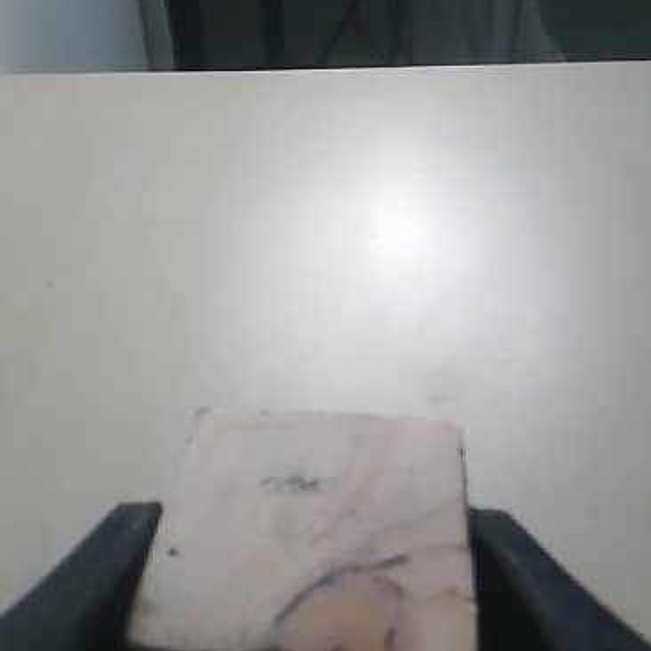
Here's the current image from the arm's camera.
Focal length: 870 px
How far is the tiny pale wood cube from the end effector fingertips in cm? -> 2.2 cm
